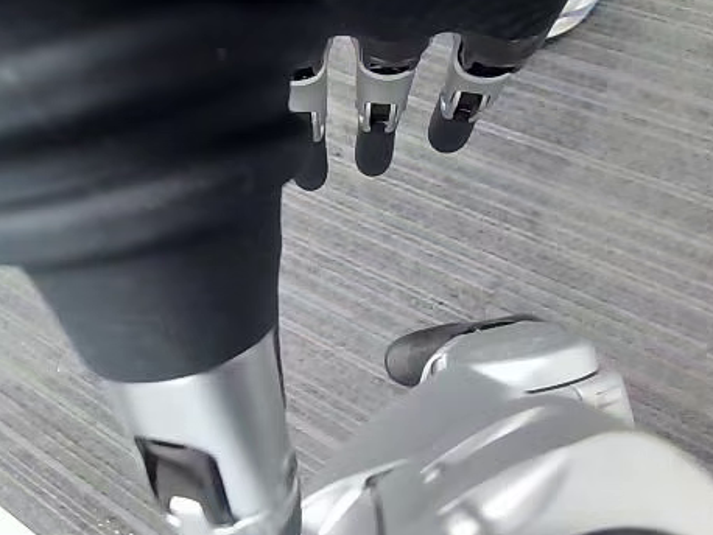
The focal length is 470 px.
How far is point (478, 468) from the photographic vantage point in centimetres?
19.2

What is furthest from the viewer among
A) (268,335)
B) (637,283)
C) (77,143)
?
(637,283)

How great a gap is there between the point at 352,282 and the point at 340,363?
10.9 centimetres

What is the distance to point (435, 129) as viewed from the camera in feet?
0.702

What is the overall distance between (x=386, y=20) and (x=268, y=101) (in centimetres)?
2.7

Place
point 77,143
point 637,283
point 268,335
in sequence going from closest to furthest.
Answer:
point 77,143 → point 268,335 → point 637,283

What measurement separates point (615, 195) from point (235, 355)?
0.627m

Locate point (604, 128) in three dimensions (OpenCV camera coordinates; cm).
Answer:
(29.3, -16.4, 61.5)

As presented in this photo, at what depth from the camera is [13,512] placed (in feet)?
2.172

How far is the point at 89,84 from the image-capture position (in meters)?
0.045

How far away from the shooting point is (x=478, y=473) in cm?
19.0

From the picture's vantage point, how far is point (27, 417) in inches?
26.80

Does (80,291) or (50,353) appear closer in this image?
(80,291)

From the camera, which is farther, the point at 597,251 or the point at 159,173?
the point at 597,251

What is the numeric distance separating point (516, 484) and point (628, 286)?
471mm

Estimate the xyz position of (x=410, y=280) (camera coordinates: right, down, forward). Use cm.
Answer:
(6.8, 1.7, 61.7)

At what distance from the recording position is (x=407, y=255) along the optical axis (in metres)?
0.623

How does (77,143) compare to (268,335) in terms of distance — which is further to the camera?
(268,335)

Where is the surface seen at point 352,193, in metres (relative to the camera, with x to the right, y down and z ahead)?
(-0.006, -0.101, 0.656)

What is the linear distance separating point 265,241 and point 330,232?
585 millimetres

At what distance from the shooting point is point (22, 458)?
0.672m

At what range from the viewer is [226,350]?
67 mm

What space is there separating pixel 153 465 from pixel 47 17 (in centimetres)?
6.7
